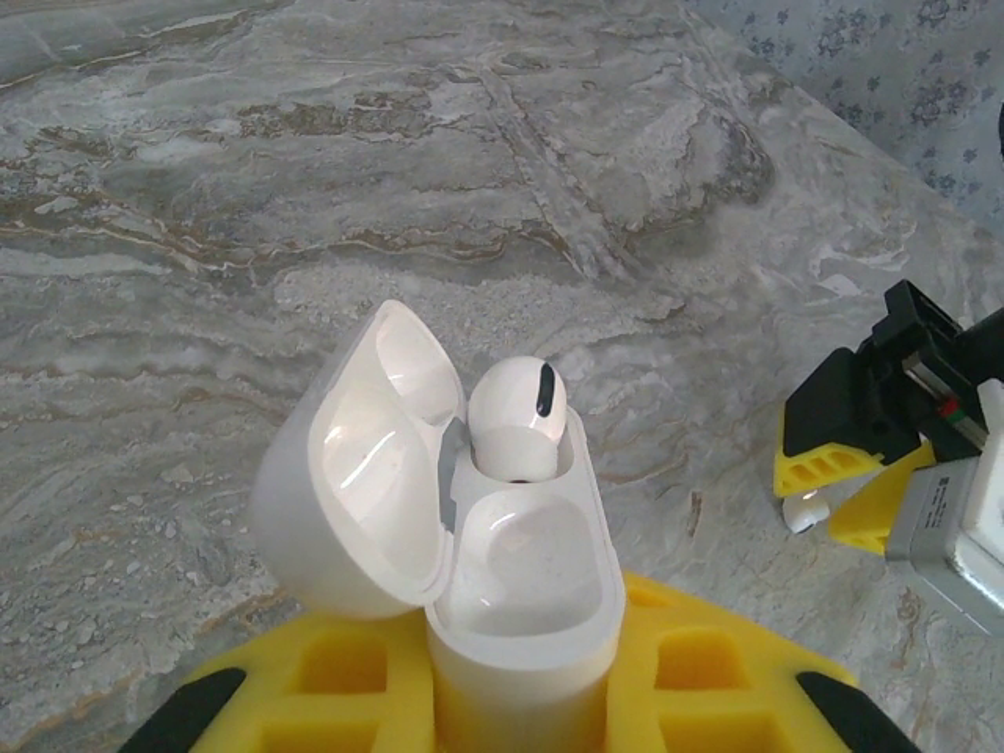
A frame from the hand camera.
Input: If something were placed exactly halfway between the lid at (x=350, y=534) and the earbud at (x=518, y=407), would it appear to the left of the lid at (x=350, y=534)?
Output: No
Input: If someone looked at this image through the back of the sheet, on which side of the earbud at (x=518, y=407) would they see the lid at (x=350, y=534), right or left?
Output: Right
